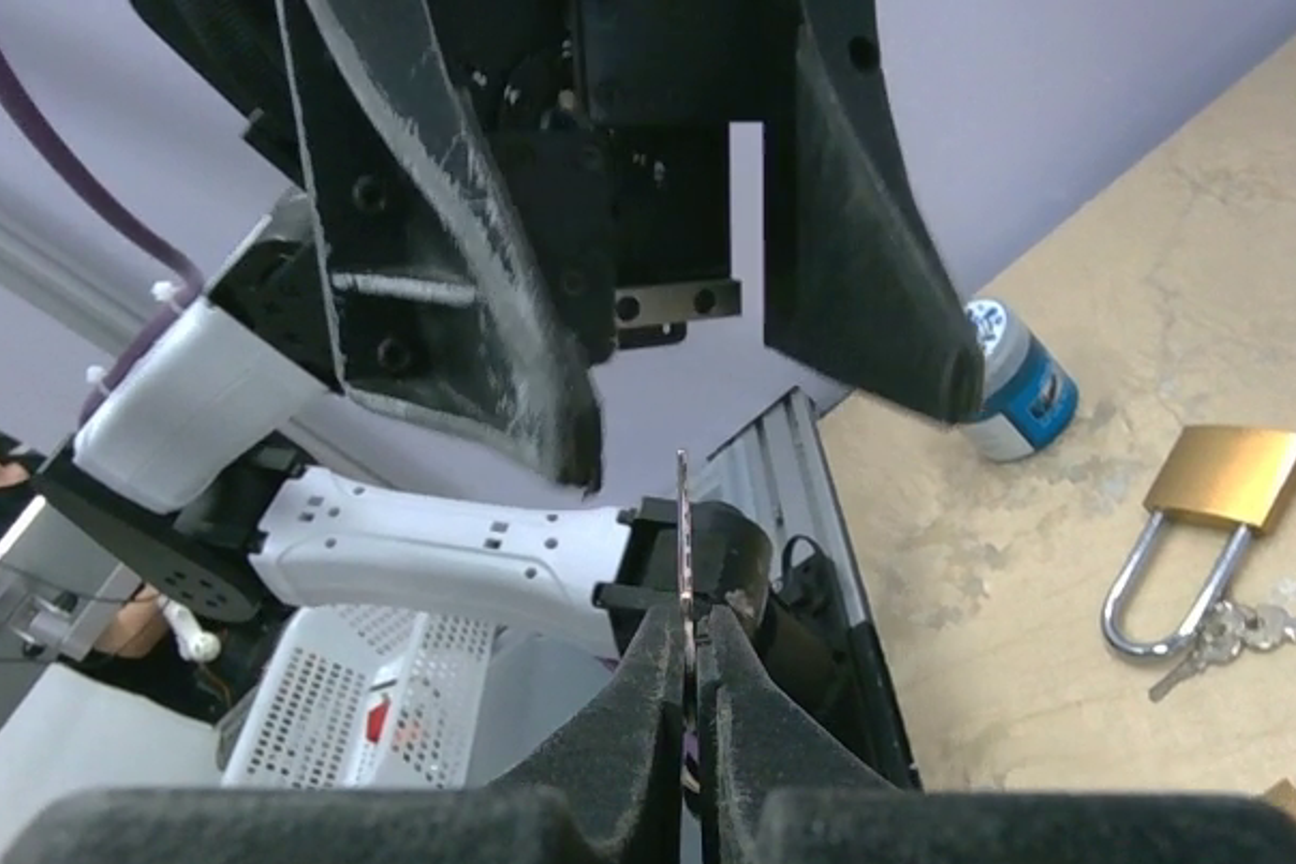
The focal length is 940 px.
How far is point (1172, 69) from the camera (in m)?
0.60
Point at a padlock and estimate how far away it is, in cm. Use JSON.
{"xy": [1230, 472], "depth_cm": 40.4}
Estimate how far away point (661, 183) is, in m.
0.21
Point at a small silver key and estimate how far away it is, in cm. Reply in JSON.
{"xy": [1217, 644], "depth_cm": 37.8}
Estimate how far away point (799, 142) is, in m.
0.19
